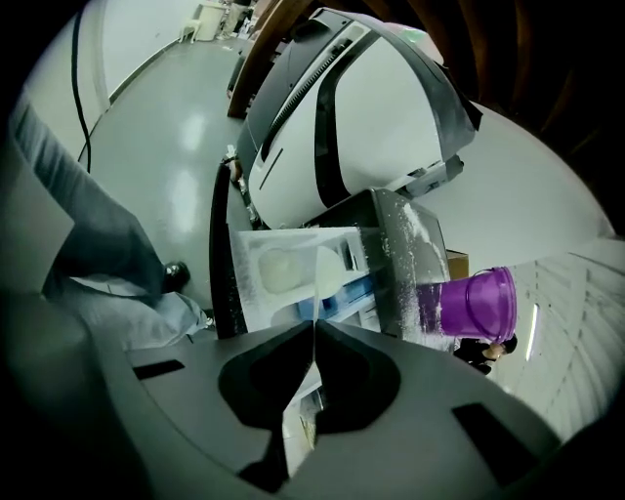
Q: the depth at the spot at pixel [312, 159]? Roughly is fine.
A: It's roughly 0.39 metres from the lens.
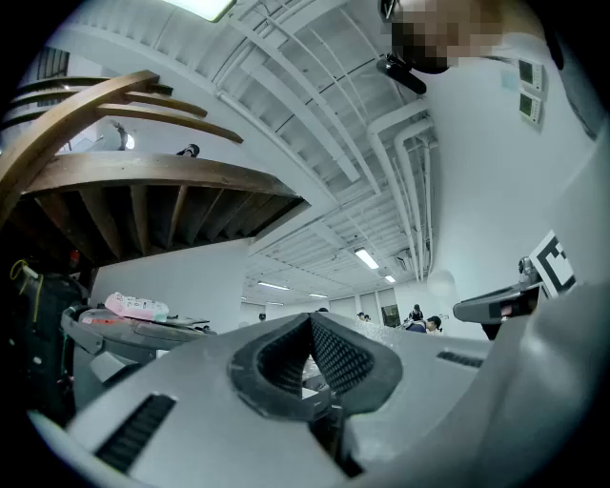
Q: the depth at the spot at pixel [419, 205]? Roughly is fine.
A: It's roughly 1.77 metres from the lens.
